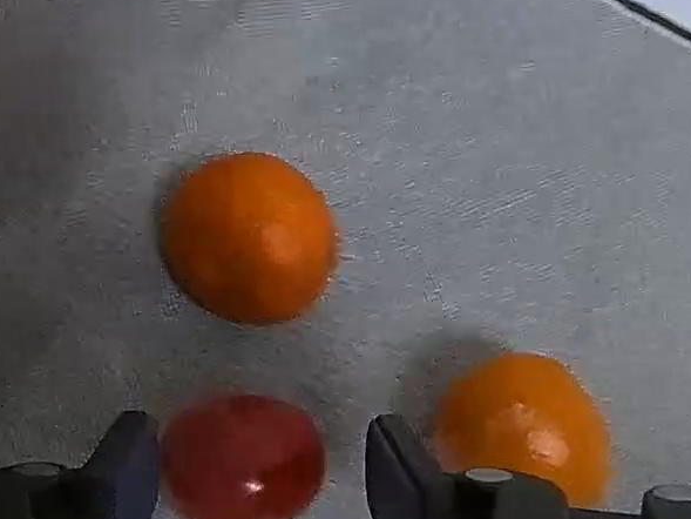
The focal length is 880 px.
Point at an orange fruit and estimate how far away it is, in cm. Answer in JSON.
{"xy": [249, 240], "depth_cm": 18.1}
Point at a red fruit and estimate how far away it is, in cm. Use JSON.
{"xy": [243, 463], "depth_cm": 16.7}
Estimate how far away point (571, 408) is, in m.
0.17
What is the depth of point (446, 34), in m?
0.24
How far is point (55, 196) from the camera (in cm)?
17.8
